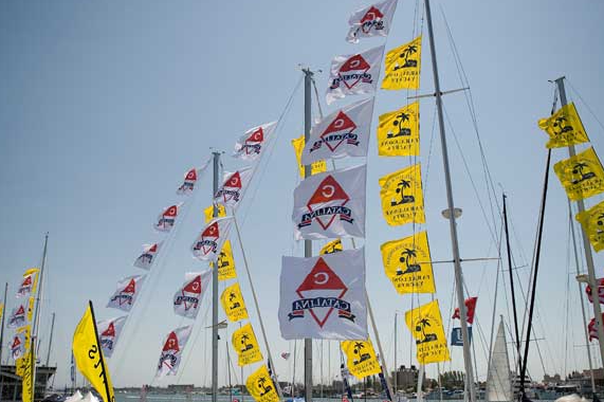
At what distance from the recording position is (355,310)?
40.5 ft

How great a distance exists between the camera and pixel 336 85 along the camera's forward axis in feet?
52.1

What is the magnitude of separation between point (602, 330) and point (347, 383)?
31627mm

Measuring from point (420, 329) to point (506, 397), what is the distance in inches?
743

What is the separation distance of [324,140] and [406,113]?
3.35 metres

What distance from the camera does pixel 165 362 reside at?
24390 mm

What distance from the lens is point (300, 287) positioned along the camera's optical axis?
12736 millimetres

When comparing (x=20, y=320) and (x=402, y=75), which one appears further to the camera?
(x=20, y=320)

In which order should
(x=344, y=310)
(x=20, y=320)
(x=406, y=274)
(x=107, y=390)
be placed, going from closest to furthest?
(x=107, y=390) → (x=344, y=310) → (x=406, y=274) → (x=20, y=320)

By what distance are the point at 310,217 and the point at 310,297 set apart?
86.0 inches

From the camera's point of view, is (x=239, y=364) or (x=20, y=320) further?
(x=20, y=320)

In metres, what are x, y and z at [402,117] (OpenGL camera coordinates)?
(3.20, 2.64, -16.17)

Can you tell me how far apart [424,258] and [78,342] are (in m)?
15.5

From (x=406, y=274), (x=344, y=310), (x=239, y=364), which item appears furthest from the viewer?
(x=239, y=364)

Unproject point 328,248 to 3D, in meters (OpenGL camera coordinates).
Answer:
(1.25, -2.23, -23.87)

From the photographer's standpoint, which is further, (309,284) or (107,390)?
(309,284)

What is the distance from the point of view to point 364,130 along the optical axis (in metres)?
14.1

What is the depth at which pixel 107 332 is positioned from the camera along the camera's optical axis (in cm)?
2201

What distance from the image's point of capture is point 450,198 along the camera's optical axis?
14.7m

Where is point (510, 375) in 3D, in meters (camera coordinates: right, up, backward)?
(15.88, -13.26, -38.16)

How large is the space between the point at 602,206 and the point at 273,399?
16130mm

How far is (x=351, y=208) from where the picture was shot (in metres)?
13.2

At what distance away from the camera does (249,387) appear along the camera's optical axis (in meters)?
23.2
